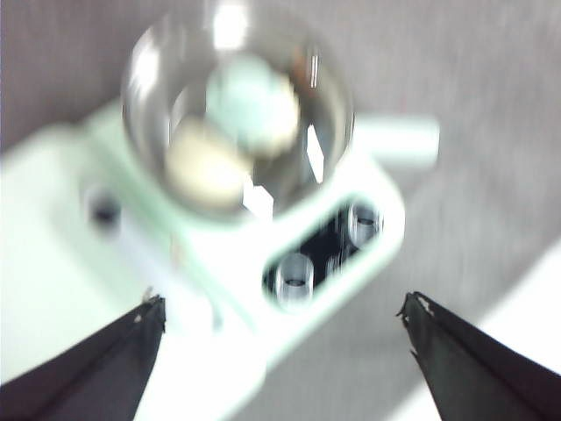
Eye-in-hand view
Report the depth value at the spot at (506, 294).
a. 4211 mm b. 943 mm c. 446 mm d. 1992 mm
c
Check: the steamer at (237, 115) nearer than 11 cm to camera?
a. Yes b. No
b
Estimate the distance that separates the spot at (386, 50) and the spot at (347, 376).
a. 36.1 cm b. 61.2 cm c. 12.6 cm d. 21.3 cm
a
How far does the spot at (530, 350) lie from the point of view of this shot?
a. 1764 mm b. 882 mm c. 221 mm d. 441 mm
d
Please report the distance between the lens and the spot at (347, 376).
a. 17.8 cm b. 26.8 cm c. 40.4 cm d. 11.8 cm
c
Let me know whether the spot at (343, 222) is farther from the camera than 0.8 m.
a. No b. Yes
a
